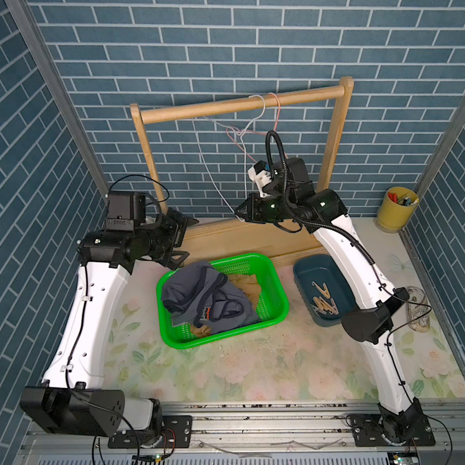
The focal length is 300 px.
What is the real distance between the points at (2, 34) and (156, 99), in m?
0.360
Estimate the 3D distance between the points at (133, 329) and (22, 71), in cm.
75.2
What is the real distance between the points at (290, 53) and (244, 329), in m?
0.762
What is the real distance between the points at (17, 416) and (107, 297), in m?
0.549
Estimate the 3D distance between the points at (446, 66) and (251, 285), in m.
0.845
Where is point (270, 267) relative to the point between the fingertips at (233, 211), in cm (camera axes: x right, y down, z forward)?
10.9, 15.9, 20.9
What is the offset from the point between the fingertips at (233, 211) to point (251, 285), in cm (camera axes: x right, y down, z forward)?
4.5, 21.9, 21.7
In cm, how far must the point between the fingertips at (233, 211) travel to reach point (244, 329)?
33.2
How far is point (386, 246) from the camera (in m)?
1.184
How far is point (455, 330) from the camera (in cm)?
97.2
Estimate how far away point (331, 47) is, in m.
0.786
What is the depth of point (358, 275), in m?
0.553
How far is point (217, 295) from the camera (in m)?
0.864
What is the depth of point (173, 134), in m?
0.976
